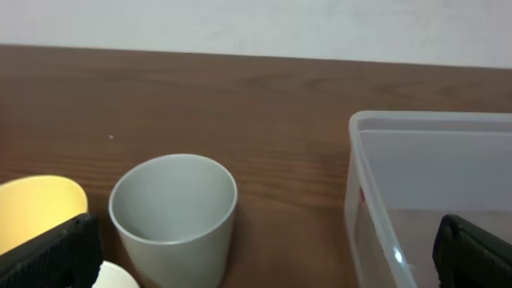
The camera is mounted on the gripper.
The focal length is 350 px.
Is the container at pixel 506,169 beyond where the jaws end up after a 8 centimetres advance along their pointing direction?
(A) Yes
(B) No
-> (A)
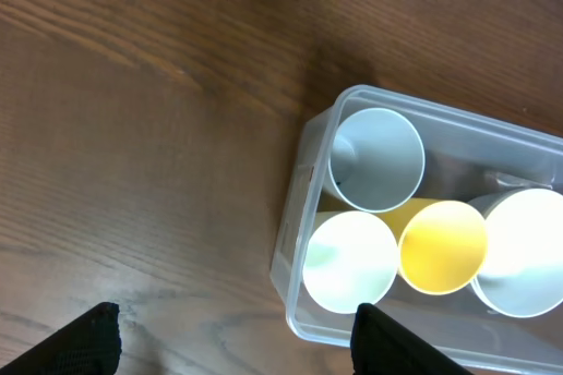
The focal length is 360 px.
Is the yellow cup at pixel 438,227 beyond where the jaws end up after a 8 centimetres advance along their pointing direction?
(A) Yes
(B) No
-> (A)
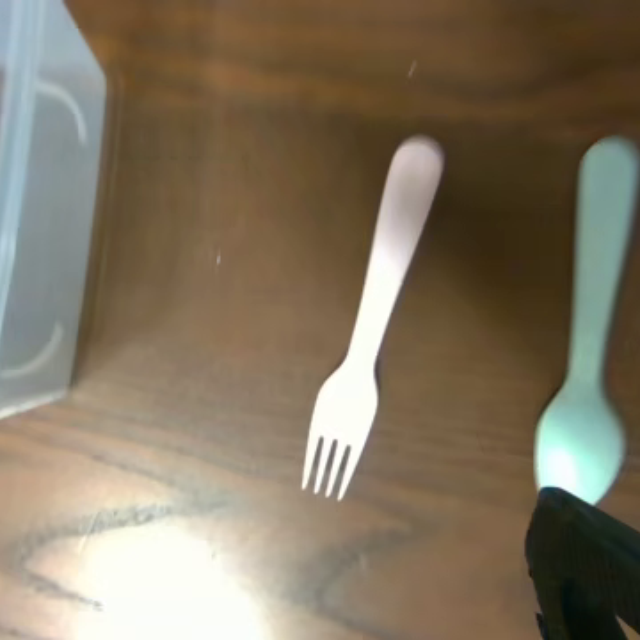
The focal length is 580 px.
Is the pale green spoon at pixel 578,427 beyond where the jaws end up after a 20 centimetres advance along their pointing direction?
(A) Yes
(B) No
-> (B)
